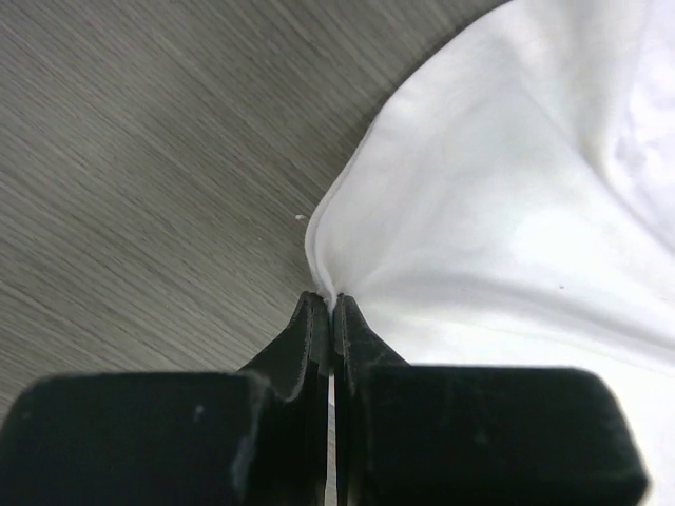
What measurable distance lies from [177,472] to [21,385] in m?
0.197

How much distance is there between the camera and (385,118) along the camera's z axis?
0.159 metres

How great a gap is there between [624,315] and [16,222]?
10.55 inches

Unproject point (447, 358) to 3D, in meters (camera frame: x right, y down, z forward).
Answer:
(0.052, 0.049, 0.196)

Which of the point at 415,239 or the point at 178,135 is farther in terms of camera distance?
the point at 415,239

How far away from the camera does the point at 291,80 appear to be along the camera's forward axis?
0.151 m

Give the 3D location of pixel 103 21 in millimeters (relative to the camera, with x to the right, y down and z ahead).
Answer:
(-78, -78, 136)

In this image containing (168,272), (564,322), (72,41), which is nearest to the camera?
(72,41)

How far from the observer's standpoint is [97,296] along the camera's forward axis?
168mm

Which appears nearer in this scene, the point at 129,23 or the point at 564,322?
the point at 129,23

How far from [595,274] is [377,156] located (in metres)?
0.118

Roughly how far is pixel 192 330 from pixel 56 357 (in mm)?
58

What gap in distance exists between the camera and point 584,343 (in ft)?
0.666

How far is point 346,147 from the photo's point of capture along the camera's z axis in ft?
0.533

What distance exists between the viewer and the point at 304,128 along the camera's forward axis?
157 millimetres

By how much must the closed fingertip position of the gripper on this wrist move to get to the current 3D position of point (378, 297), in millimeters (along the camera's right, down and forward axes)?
(21, 0, 31)

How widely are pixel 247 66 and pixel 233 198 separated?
0.048m

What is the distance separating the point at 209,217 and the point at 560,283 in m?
0.159

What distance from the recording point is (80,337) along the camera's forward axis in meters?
0.173

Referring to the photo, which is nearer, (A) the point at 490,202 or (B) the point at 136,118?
(B) the point at 136,118

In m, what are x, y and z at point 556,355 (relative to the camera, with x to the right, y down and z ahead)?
(0.108, 0.050, 0.203)

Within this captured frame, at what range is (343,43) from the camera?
14.9 centimetres

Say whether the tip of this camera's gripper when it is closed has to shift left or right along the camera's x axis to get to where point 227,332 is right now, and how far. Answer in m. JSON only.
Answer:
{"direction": "left", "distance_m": 0.046}

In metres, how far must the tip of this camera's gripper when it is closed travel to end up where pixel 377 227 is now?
0.043

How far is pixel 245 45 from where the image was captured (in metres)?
0.145

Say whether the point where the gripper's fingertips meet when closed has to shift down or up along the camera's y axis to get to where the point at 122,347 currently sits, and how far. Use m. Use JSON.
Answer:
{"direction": "down", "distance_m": 0.021}

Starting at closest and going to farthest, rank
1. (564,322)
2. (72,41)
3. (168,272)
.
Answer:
(72,41), (168,272), (564,322)
